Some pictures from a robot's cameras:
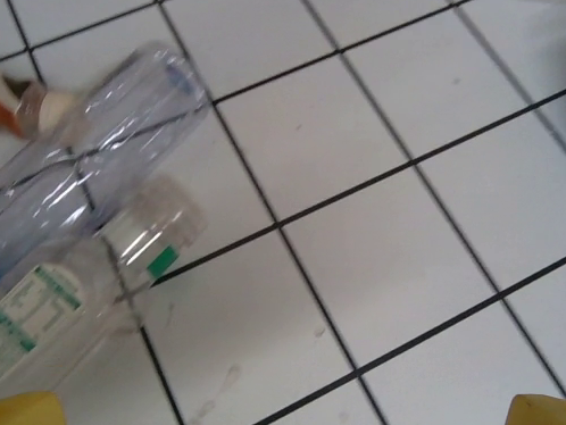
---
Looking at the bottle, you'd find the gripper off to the right in this shot.
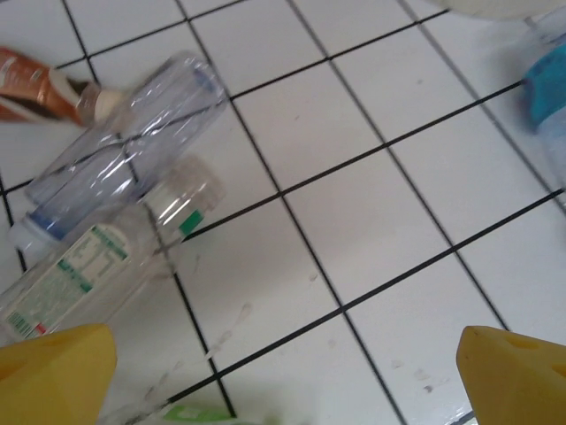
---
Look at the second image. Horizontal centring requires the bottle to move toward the right.
